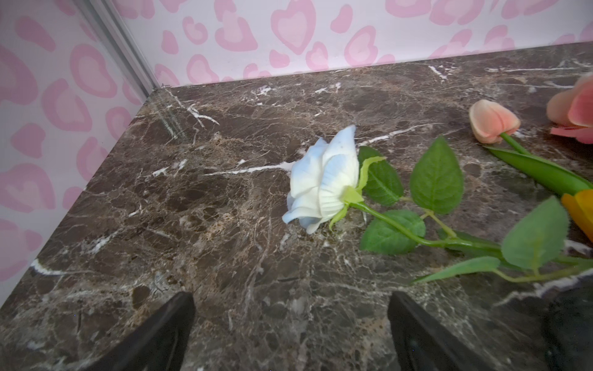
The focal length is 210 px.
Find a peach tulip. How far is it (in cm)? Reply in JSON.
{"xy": [492, 120], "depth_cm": 20.7}
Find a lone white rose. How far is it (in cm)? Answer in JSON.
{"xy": [323, 179], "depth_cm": 15.8}
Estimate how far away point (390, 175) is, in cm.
16.5
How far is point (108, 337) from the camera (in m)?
0.160
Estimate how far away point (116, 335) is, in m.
0.160
